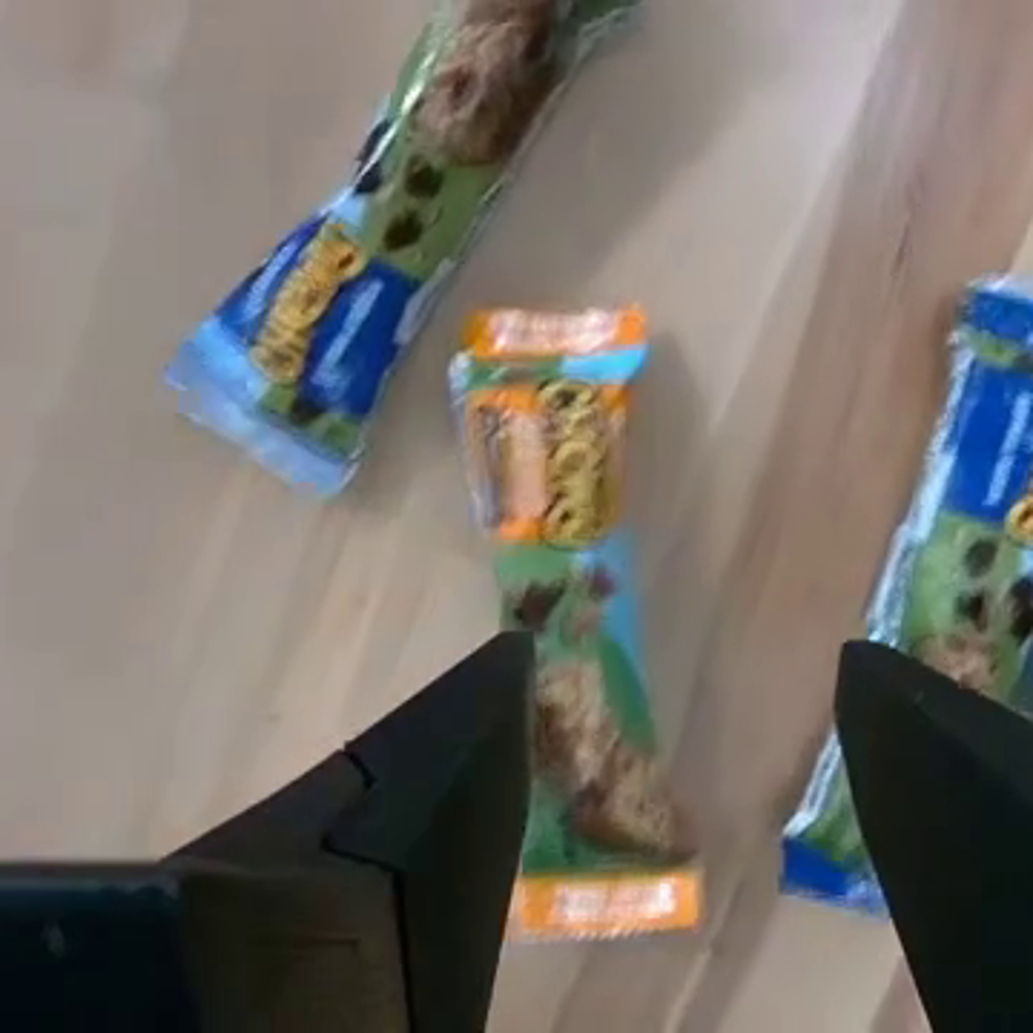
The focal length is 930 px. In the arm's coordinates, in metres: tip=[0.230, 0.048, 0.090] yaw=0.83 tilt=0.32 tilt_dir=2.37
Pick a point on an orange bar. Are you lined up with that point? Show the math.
Orange bar: at (566, 601)
Going straight down, the gripper lands at: (662, 592)
Error right in the image ≈ -0.021 m
Error up in the image ≈ 0.001 m
Image right, in the arm's axes = (cos(yaw), sin(yaw)) = (cos(0.83), sin(0.83)) = (0.675, 0.738)
Image up, in the arm's axes = (-sin(yaw), cos(yaw)) = (-0.738, 0.675)
Move = error right × image right + error up × image up = -0.021 × (0.675, 0.738) + 0.001 × (-0.738, 0.675) = (-0.015, -0.015) m
Target = tip + move = (0.230, 0.048) + (-0.015, -0.015) = (0.215, 0.033) m
Length of the move = √((-0.015)² + (-0.015)²) = 0.021 m
Lined up (within 0.02 m)? 0.021 ≥ 0.02, so no
